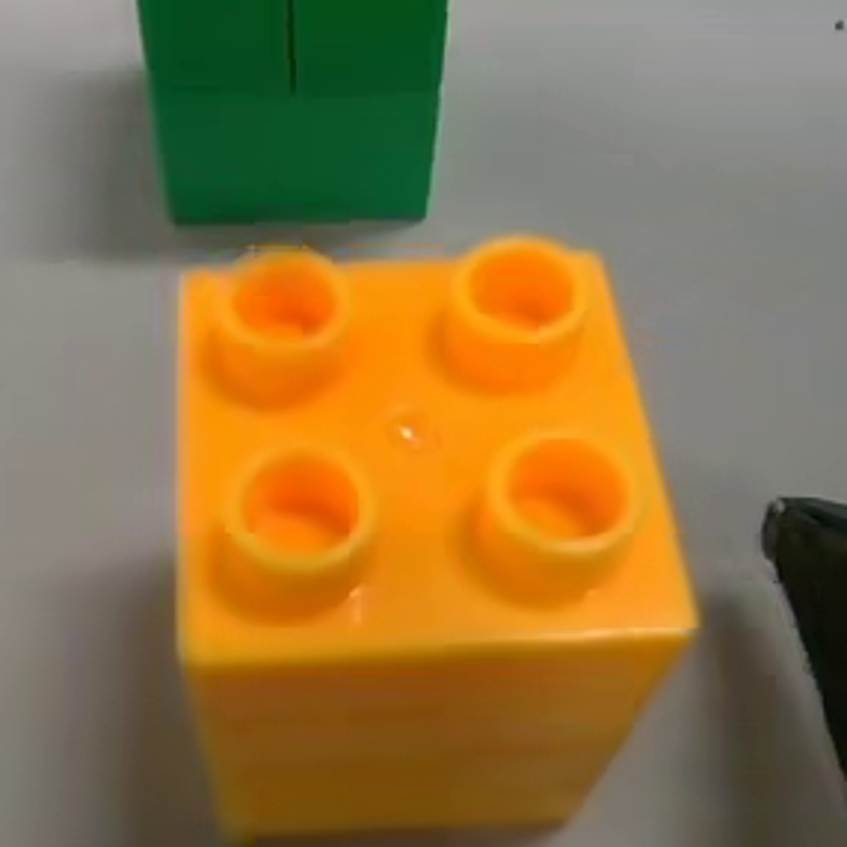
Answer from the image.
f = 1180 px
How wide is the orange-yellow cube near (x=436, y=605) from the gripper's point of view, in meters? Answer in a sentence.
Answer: To fit around the orange-yellow cube near (x=436, y=605), the fingers should spread 0.032 m.
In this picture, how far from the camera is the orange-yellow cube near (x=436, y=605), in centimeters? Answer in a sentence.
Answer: The distance from the camera to the orange-yellow cube near (x=436, y=605) is 7.4 cm.
